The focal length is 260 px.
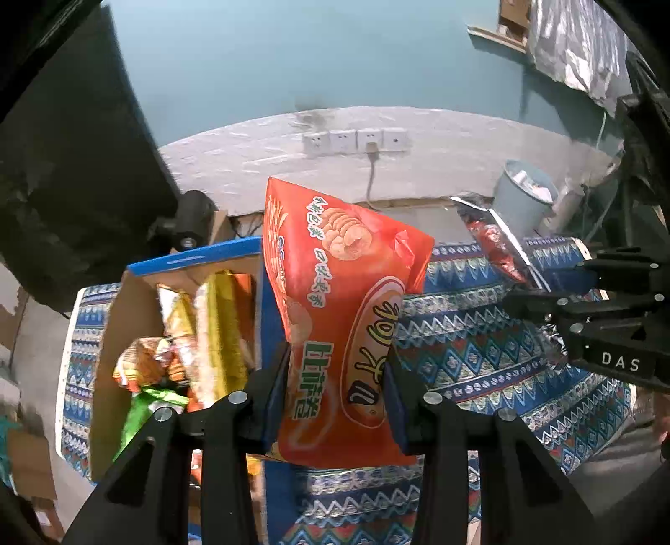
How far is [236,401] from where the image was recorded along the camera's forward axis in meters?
0.071

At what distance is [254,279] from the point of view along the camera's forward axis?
32.3cm

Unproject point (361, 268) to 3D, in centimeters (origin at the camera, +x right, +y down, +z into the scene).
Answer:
(1.1, -0.5, 10.3)

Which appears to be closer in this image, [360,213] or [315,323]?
[315,323]

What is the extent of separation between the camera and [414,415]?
71mm

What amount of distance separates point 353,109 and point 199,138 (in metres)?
0.494

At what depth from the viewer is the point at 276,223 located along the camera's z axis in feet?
0.348

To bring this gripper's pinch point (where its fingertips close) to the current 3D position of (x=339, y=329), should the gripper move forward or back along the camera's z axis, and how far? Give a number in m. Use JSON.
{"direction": "back", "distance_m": 0.032}

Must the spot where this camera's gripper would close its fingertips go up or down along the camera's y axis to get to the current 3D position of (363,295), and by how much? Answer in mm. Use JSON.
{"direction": "up", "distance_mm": 30}

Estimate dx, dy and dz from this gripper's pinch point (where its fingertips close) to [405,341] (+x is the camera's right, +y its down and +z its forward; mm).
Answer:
(93, 40, 183)

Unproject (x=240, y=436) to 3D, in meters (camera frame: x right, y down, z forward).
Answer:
(-0.027, 0.044, 0.061)

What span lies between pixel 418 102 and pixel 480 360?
0.729 metres

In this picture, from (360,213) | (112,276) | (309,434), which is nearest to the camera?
(309,434)

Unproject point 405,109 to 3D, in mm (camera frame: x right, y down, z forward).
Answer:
(220, -529, 636)

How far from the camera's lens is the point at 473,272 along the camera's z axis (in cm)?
35.5

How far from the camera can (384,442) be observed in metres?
0.104

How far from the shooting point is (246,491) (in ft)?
0.144

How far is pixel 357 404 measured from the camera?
9.9cm

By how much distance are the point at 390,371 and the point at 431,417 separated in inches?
1.16

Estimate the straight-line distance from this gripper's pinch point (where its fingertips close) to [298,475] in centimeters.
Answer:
19.1

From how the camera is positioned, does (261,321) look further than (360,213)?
Yes

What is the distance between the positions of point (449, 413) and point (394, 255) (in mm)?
72

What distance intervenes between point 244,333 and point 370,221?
0.654ft

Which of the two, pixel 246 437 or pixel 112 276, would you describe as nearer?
pixel 246 437

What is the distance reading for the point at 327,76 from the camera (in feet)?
1.793

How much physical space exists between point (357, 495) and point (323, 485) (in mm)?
39

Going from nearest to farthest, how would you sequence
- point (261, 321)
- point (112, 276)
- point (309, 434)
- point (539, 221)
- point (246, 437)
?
point (246, 437) < point (309, 434) < point (261, 321) < point (112, 276) < point (539, 221)
